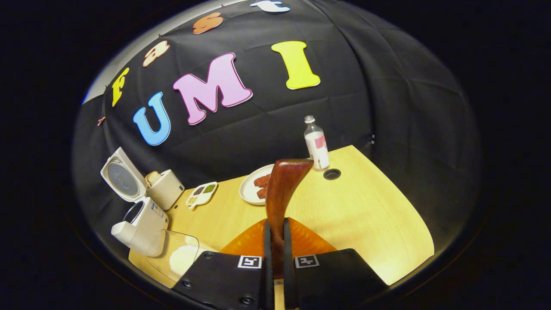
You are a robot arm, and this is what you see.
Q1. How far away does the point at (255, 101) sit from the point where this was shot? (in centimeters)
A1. 54.5 cm.

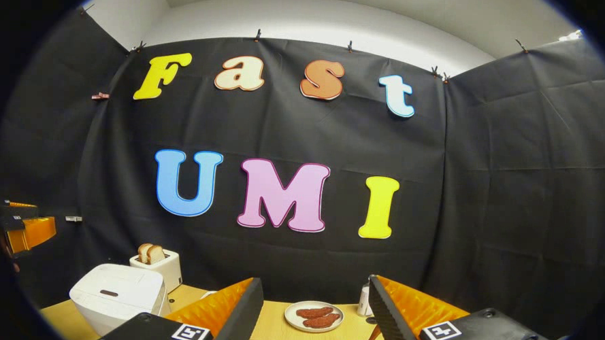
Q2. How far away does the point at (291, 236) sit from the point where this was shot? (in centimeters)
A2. 84.4 cm.

